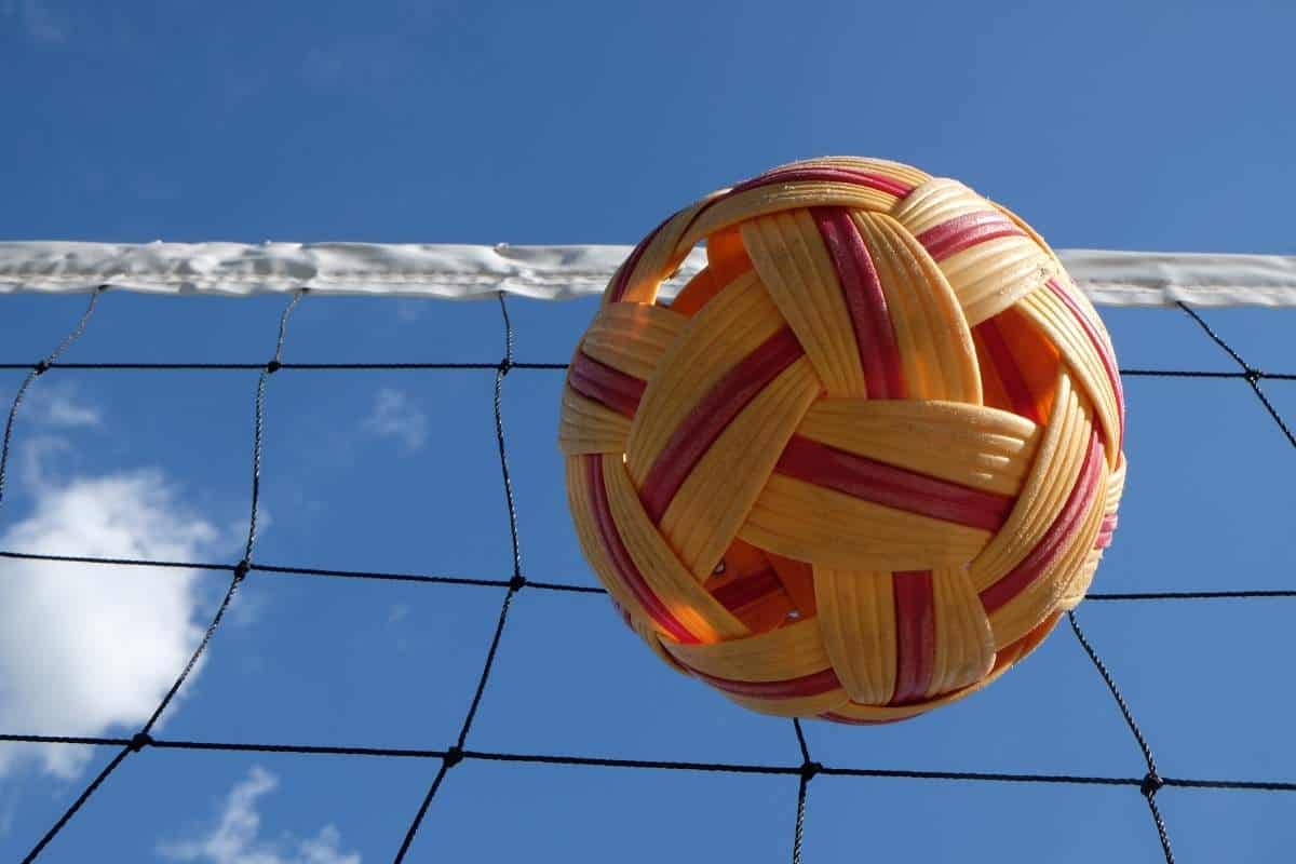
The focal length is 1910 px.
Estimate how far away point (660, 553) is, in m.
0.46
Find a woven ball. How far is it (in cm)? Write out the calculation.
Location: (844, 442)
Edge pixels: (622, 612), (1065, 274)
Apparent span = √((1065 − 622)² + (612 − 274)²) = 557 px
Real span ≈ 13.4 cm
Depth = focal length × real span / apparent span = 1910 × 13.4 / 557 = 45.9 cm
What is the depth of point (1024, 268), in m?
0.47
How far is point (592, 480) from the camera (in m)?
0.49
